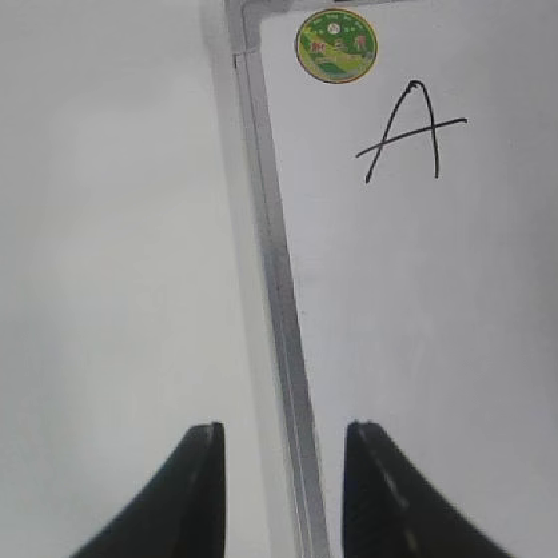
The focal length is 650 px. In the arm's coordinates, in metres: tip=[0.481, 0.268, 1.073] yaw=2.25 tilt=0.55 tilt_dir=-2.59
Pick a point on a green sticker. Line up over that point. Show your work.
Green sticker: pixel (335, 40)
Spot straight below the gripper: (243, 443)
Error right in the picture ≈ 0.057 m
Error up in the picture ≈ 0.271 m
Picture right, in the arm's axes = (cos(yaw), sin(yaw)) = (cos(2.25), sin(2.25)) = (-0.628, 0.778)
Picture up, in the arm's axes = (-sin(yaw), cos(yaw)) = (-0.778, -0.628)
Move = error right × picture right + error up × picture up = 0.057 × (-0.628, 0.778) + 0.271 × (-0.778, -0.628) = (-0.247, -0.126) m
New position = tip + move = (0.481, 0.268) + (-0.247, -0.126) = (0.234, 0.142) m
Distance to move = √((-0.247)² + (-0.126)²) = 0.277 m
Lined up before the move (within 0.02 m)? 0.277 ≥ 0.02, so no
